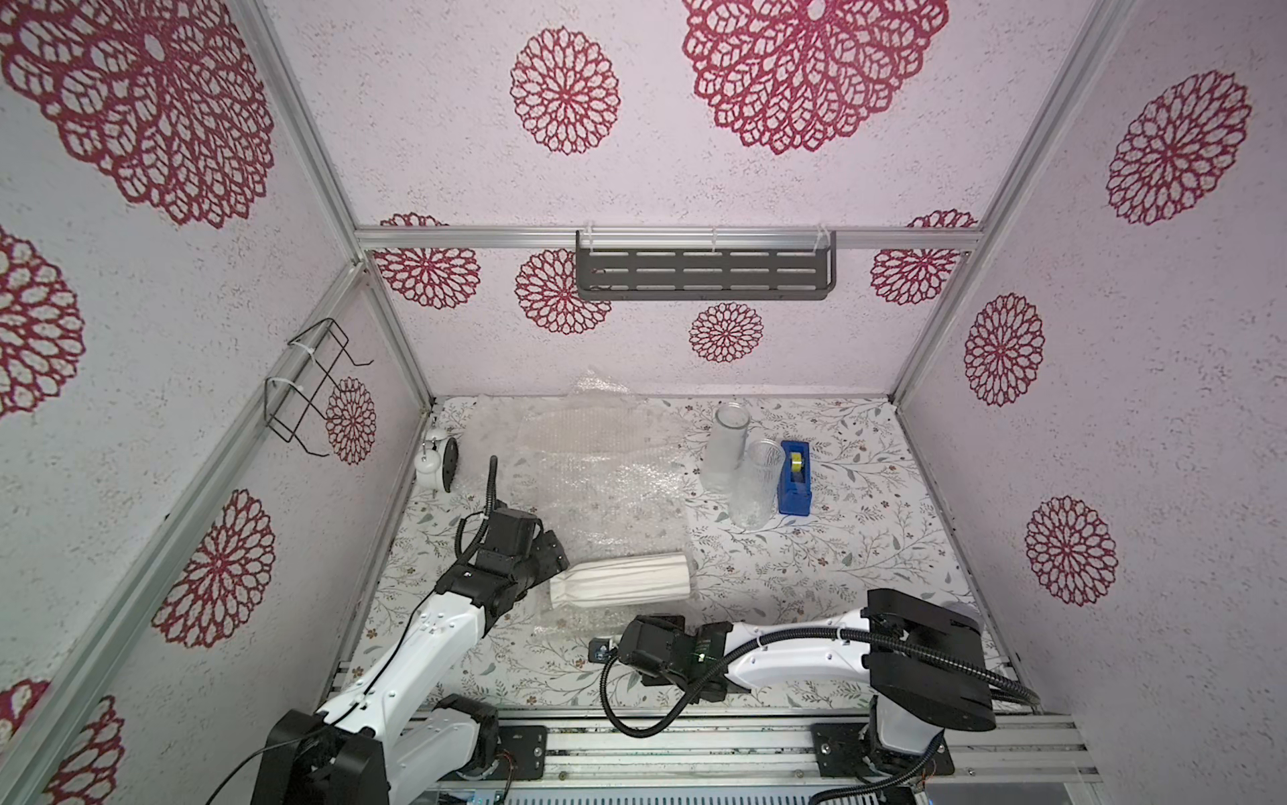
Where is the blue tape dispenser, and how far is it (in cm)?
(794, 494), 98.1 cm
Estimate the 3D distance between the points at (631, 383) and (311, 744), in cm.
96.0
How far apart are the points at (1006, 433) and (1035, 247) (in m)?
0.33
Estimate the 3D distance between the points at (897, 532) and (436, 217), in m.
1.08
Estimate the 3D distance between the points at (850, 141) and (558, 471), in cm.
80.1
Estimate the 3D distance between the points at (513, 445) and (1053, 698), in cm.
110.9
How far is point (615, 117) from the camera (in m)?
0.81
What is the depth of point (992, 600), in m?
0.96
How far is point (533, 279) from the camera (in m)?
1.03
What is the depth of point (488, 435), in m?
1.17
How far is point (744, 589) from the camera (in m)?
0.93
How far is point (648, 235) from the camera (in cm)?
93.4
